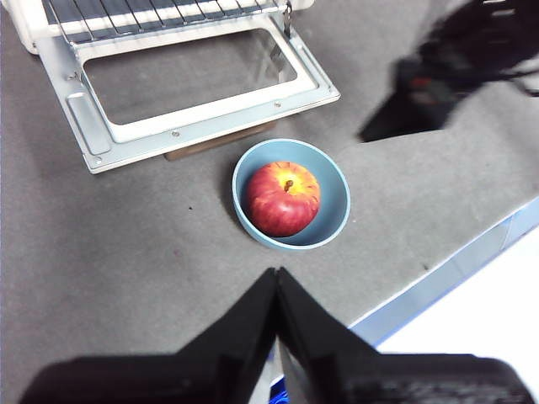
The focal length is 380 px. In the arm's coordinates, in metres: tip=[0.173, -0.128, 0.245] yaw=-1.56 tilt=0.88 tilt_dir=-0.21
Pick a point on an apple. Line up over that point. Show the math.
Apple: pixel (283, 189)
Going straight down, the gripper lands at: (207, 359)
Gap right in the picture ≈ 0.053 m
Gap up in the picture ≈ 0.140 m
Picture right, in the arm's axes = (cos(yaw), sin(yaw)) = (cos(-1.56), sin(-1.56)) = (0.011, -1.000)
Picture up, in the arm's axes = (-sin(yaw), cos(yaw)) = (1.000, 0.011)
Move = gap right × picture right + gap up × picture up = 0.053 × (0.011, -1.000) + 0.140 × (1.000, 0.011) = (0.141, -0.051) m
Goal = tip + move = (0.173, -0.128) + (0.141, -0.051) = (0.314, -0.179) m
Distance to move = √(0.141² + (-0.051)²) = 0.150 m
Lined up already (within 0.02 m)? 0.150 ≥ 0.02, so no
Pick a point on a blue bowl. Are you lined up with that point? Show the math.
Blue bowl: pixel (328, 223)
Going straight down, the gripper lands at: (207, 359)
Gap right in the picture ≈ 0.105 m
Gap up in the picture ≈ 0.122 m
Picture right, in the arm's axes = (cos(yaw), sin(yaw)) = (cos(-1.56), sin(-1.56)) = (0.011, -1.000)
Picture up, in the arm's axes = (-sin(yaw), cos(yaw)) = (1.000, 0.011)
Move = gap right × picture right + gap up × picture up = 0.105 × (0.011, -1.000) + 0.122 × (1.000, 0.011) = (0.123, -0.104) m
Goal = tip + move = (0.173, -0.128) + (0.123, -0.104) = (0.296, -0.232) m
Distance to move = √(0.123² + (-0.104)²) = 0.161 m
Lined up (within 0.02 m)? 0.161 ≥ 0.02, so no
